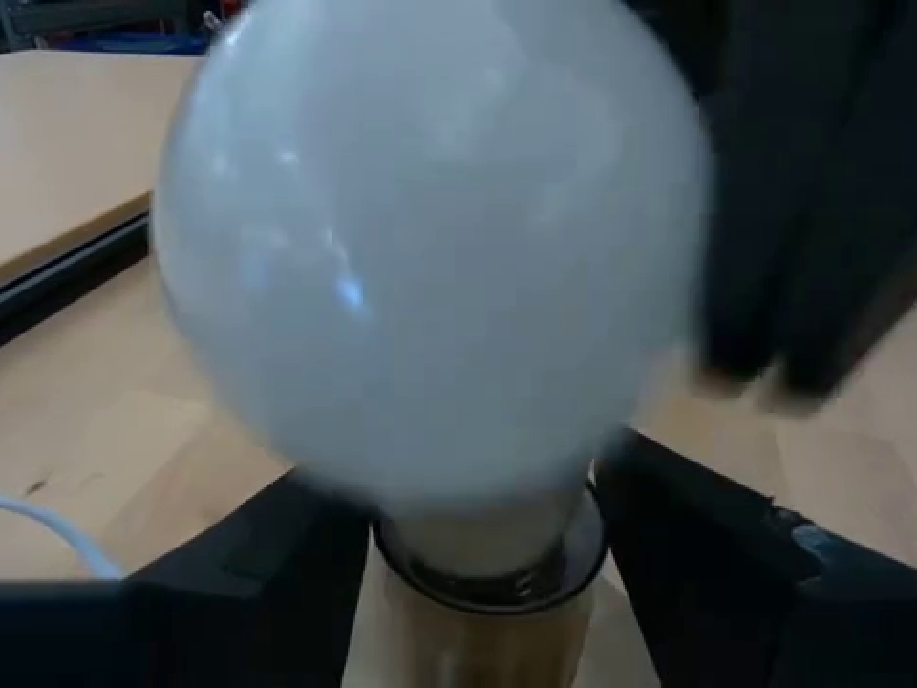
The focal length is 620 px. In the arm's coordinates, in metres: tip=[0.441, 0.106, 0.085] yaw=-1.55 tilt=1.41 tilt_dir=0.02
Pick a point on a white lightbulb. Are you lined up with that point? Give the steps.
White lightbulb: pixel (430, 201)
Where the gripper would land if it went straight down: below the picture
Offset right in the picture: about -0.011 m
Offset up in the picture: about -0.035 m (measured in the arm's xy plane; from this camera angle, the point appears above the landing spot)
Picture right, in the arm's axes = (cos(yaw), sin(yaw)) = (cos(-1.55), sin(-1.55)) = (0.021, -1.000)
Picture up, in the arm's axes = (-sin(yaw), cos(yaw)) = (1.000, 0.021)
Move = offset right * picture right + offset up * picture up = -0.011 * (0.021, -1.000) + (-0.035) * (1.000, 0.021) = (-0.035, 0.010) m
Goal = tip + move = (0.441, 0.106) + (-0.035, 0.010) = (0.406, 0.116) m
Distance to move = sqrt((-0.035)^2 + 0.010^2) = 0.036 m
Lined up (within 0.02 m)? 0.036 >= 0.02, so no
